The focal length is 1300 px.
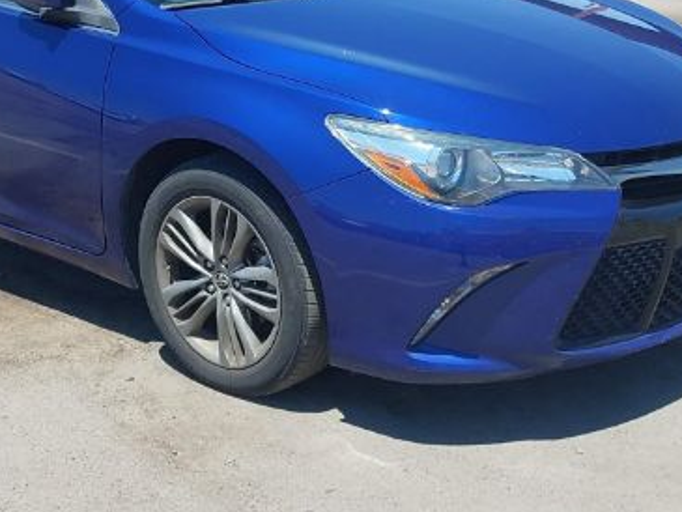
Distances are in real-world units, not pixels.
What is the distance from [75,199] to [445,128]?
1347mm

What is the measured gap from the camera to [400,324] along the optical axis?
3.53m

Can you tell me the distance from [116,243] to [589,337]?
4.89ft

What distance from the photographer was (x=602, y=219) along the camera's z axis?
346 cm

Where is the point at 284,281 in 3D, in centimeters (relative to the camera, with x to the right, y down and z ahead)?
(-16, 7, 367)

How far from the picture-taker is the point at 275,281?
3.71 metres

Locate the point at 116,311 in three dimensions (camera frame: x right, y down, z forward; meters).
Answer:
(-0.81, 0.20, 4.70)

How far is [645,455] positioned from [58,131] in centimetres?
202

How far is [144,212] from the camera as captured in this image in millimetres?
4008

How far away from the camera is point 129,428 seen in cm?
384

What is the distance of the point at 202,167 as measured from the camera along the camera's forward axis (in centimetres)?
379

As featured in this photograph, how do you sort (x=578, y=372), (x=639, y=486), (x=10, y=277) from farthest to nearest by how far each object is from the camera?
1. (x=10, y=277)
2. (x=578, y=372)
3. (x=639, y=486)

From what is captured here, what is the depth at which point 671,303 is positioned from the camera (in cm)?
379

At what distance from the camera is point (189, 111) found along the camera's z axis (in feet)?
12.2

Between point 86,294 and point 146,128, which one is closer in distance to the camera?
point 146,128

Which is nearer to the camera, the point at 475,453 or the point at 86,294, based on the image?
the point at 475,453

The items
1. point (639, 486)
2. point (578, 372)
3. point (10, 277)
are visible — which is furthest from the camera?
point (10, 277)

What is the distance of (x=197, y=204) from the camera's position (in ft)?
12.6

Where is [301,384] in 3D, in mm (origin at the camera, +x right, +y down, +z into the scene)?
(-123, 393, 4095)

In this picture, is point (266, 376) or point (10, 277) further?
point (10, 277)

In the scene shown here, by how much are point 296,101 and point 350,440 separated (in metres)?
0.98

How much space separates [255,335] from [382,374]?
1.46ft

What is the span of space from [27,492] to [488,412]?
1355mm
